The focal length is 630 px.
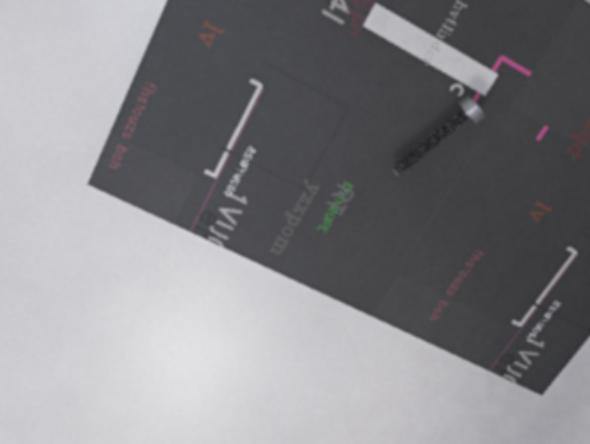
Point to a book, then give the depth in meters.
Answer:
(372, 61), 0.247 meters

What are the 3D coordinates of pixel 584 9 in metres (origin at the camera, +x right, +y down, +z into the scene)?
(0.114, -0.084, 0.236)

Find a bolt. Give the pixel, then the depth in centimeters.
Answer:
[436, 138], 25.1 centimeters

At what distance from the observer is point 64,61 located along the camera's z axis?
10.45 inches

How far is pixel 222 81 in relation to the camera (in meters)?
0.253

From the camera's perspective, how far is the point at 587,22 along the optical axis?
0.780 feet

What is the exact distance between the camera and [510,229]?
275mm

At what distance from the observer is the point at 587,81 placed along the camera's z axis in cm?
24.7

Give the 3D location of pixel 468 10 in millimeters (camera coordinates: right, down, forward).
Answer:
(68, -83, 238)

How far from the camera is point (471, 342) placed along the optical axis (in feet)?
0.983

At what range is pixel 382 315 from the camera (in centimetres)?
29.5

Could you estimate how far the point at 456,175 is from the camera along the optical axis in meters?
0.266
